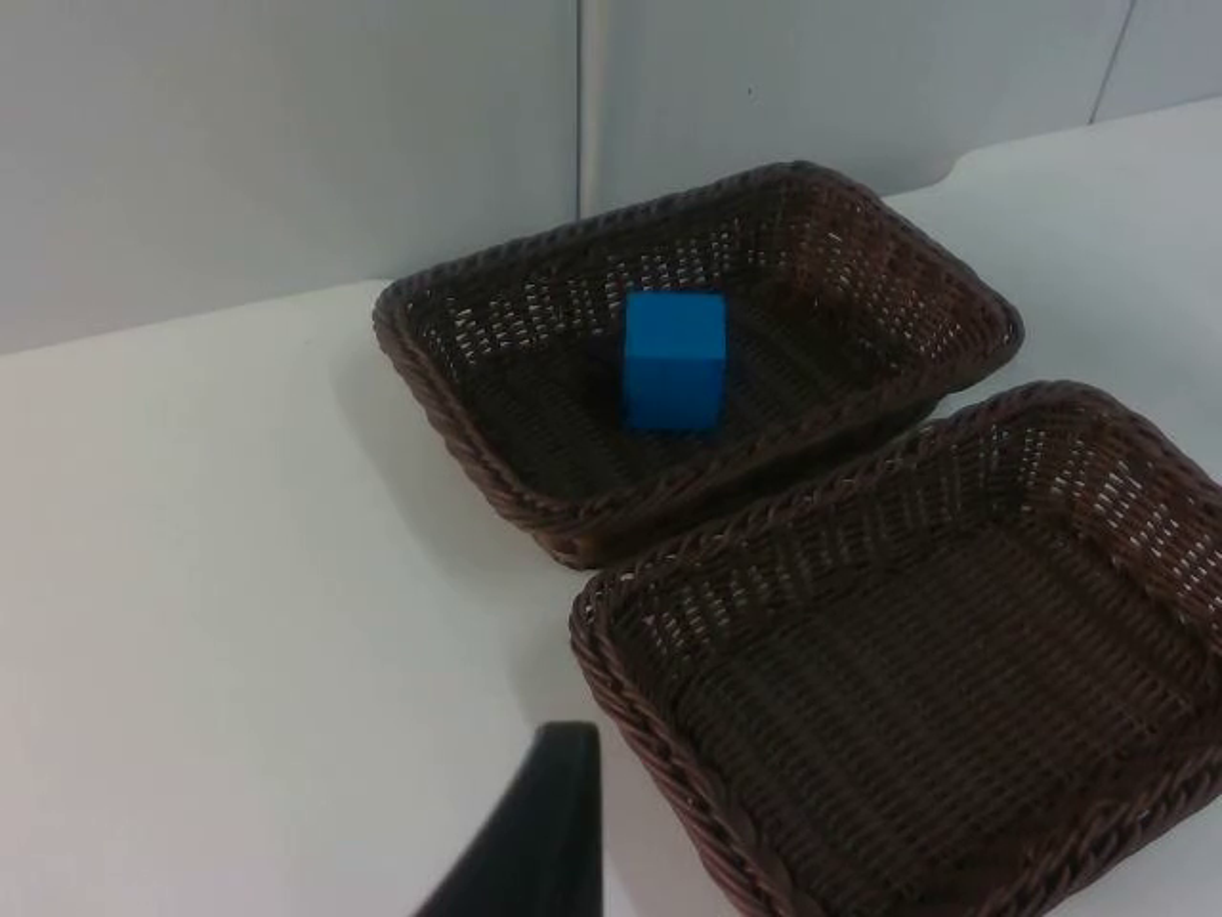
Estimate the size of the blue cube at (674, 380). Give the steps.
Physical size: about 6.9 cm
Opposite edges: (674, 293), (674, 430)
Size in the image = 430 - 293 = 137 px
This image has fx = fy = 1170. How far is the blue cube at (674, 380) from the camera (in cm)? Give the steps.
Distance = focal length * physical size / size in the image = 1170 * 6.9 / 137 = 58.9 cm
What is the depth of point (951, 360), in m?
0.57
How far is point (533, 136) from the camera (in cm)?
67.4
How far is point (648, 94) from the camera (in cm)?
68.5
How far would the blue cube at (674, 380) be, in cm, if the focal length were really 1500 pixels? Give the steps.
Distance = focal length * physical size / size in the image = 1500 * 6.9 / 137 = 75.5 cm
